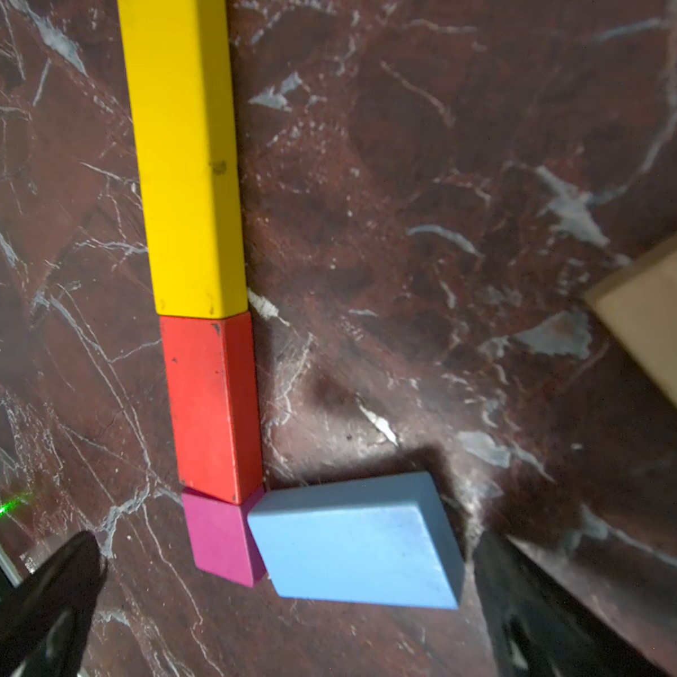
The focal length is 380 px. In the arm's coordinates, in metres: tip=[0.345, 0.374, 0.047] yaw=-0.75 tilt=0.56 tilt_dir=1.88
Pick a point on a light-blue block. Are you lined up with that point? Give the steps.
Light-blue block: at (351, 541)
Spot straight below the gripper: (321, 501)
Offset right in the image ≈ 0.010 m
Offset up in the image ≈ -0.008 m
Image right, in the arm's axes = (cos(yaw), sin(yaw)) = (cos(-0.75), sin(-0.75)) = (0.732, -0.682)
Image up, in the arm's axes = (-sin(yaw), cos(yaw)) = (0.682, 0.732)
Move = offset right × image right + offset up × image up = 0.010 × (0.732, -0.682) + (-0.008) × (0.682, 0.732) = (0.002, -0.013) m
Goal = tip + move = (0.345, 0.374) + (0.002, -0.013) = (0.347, 0.361) m
Length of the move = √(0.002² + (-0.013)²) = 0.013 m
Lined up (within 0.02 m)? 0.013 < 0.02, so yes
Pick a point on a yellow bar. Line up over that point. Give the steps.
Yellow bar: at (171, 31)
Spot straight below the gripper: (321, 501)
Offset right in the image ≈ -0.044 m
Offset up in the image ≈ 0.123 m
Image right, in the arm's axes = (cos(yaw), sin(yaw)) = (cos(-0.75), sin(-0.75)) = (0.732, -0.682)
Image up, in the arm's axes = (-sin(yaw), cos(yaw)) = (0.682, 0.732)
Move = offset right × image right + offset up × image up = -0.044 × (0.732, -0.682) + 0.123 × (0.682, 0.732) = (0.052, 0.120) m
Goal = tip + move = (0.345, 0.374) + (0.052, 0.120) = (0.397, 0.494) m
Length of the move = √(0.052² + 0.120²) = 0.131 m
Lined up before the move (within 0.02 m)? 0.131 ≥ 0.02, so no
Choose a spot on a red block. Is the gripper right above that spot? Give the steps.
Red block: at (209, 346)
Spot straight below the gripper: (321, 501)
Offset right in the image ≈ -0.038 m
Offset up in the image ≈ 0.040 m
Image right, in the arm's axes = (cos(yaw), sin(yaw)) = (cos(-0.75), sin(-0.75)) = (0.732, -0.682)
Image up, in the arm's axes = (-sin(yaw), cos(yaw)) = (0.682, 0.732)
Move = offset right × image right + offset up × image up = -0.038 × (0.732, -0.682) + 0.040 × (0.682, 0.732) = (-0.001, 0.055) m
Goal = tip + move = (0.345, 0.374) + (-0.001, 0.055) = (0.344, 0.429) m
Length of the move = √((-0.001)² + 0.055²) = 0.055 m
Lined up (within 0.02 m)? 0.055 ≥ 0.02, so no
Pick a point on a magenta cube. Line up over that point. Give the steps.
Magenta cube: at (223, 546)
Spot straight below the gripper: (321, 501)
Offset right in the image ≈ -0.037 m
Offset up in the image ≈ -0.031 m
Image right, in the arm's axes = (cos(yaw), sin(yaw)) = (cos(-0.75), sin(-0.75)) = (0.732, -0.682)
Image up, in the arm's axes = (-sin(yaw), cos(yaw)) = (0.682, 0.732)
Move = offset right × image right + offset up × image up = -0.037 × (0.732, -0.682) + (-0.031) × (0.682, 0.732) = (-0.048, 0.003) m
Goal = tip + move = (0.345, 0.374) + (-0.048, 0.003) = (0.297, 0.377) m
Length of the move = √((-0.048)² + 0.003²) = 0.048 m
Lined up before the move (within 0.02 m)? 0.048 ≥ 0.02, so no
